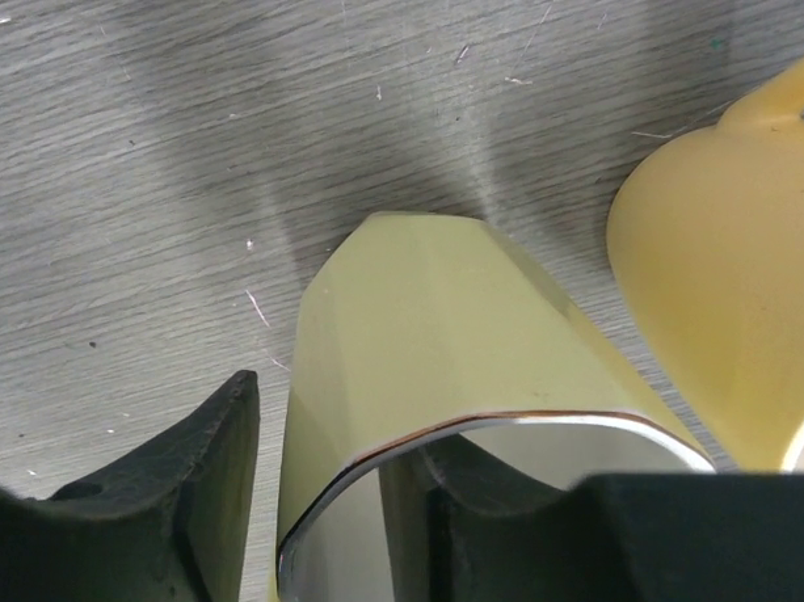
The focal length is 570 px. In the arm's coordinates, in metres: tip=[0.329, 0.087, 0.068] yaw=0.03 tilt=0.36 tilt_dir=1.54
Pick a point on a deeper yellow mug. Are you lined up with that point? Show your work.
Deeper yellow mug: at (748, 223)
Going straight down, the gripper lands at: (314, 390)
Error right in the image ≈ 0.095 m
Error up in the image ≈ 0.047 m
Image right, in the arm's axes = (cos(yaw), sin(yaw)) = (cos(0.03), sin(0.03)) = (1.000, 0.030)
Image up, in the arm's axes = (-sin(yaw), cos(yaw)) = (-0.030, 1.000)
Move = error right * image right + error up * image up = 0.095 * (1.000, 0.030) + 0.047 * (-0.030, 1.000) = (0.094, 0.050) m
New position = tip + move = (0.329, 0.087) + (0.094, 0.050) = (0.423, 0.137) m
Distance to move = sqrt(0.094^2 + 0.050^2) = 0.106 m
Lined up (within 0.02 m)? 0.106 >= 0.02, so no
